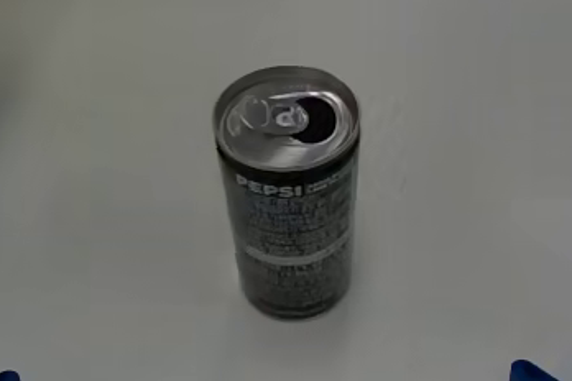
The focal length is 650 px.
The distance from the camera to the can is 216 millimeters.
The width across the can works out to 49 millimeters.
